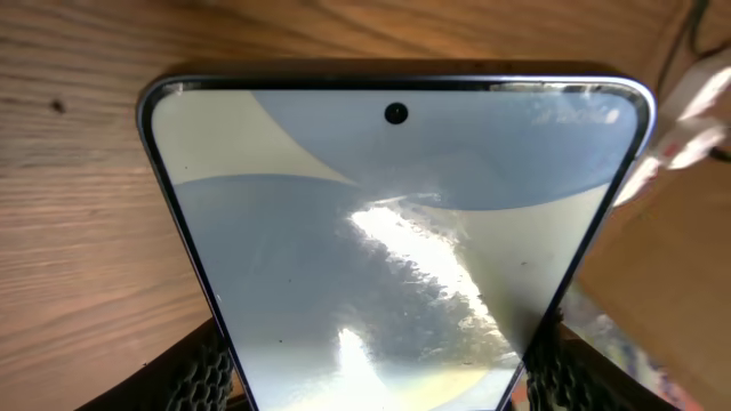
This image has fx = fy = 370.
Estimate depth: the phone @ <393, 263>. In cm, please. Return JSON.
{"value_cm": 7.4}
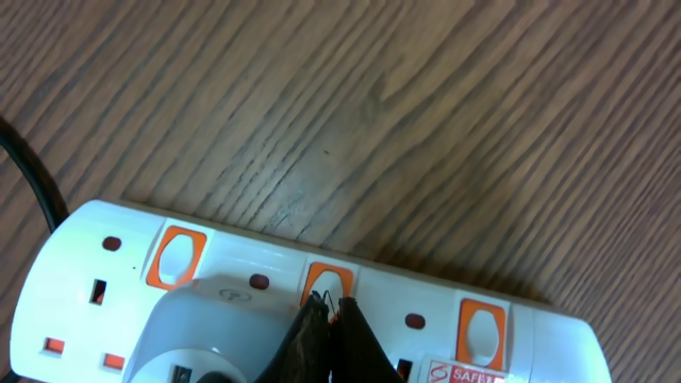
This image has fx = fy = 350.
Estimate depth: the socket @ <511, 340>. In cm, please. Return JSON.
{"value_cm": 11.4}
